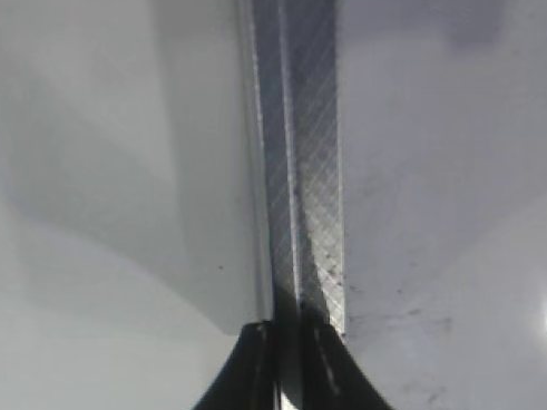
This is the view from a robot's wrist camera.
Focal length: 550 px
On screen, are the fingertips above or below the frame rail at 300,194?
below
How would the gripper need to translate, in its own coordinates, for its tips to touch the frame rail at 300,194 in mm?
2 to the right / 42 up / 5 forward
